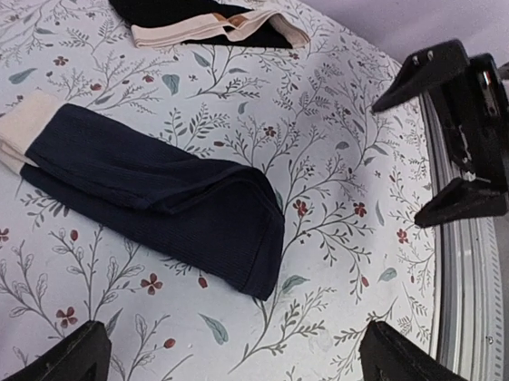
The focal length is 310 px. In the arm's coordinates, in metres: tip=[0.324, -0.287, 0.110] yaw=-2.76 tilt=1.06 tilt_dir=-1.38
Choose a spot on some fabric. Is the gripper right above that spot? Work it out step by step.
Fabric: at (206, 212)
Spot straight below the gripper: (182, 353)
Gap right in the picture ≈ 0.010 m
Gap up in the picture ≈ 0.102 m
Picture right, in the arm's axes = (cos(yaw), sin(yaw)) = (cos(-2.76), sin(-2.76)) = (-0.928, -0.372)
Picture up, in the arm's axes = (-sin(yaw), cos(yaw)) = (0.372, -0.928)
Move = gap right × picture right + gap up × picture up = 0.010 × (-0.928, -0.372) + 0.102 × (0.372, -0.928) = (0.029, -0.098) m
Target = tip + move = (0.324, -0.287) + (0.029, -0.098) = (0.353, -0.385) m
Distance to move = √(0.029² + (-0.098)²) = 0.102 m
Lined up (within 0.02 m)? 0.102 ≥ 0.02, so no
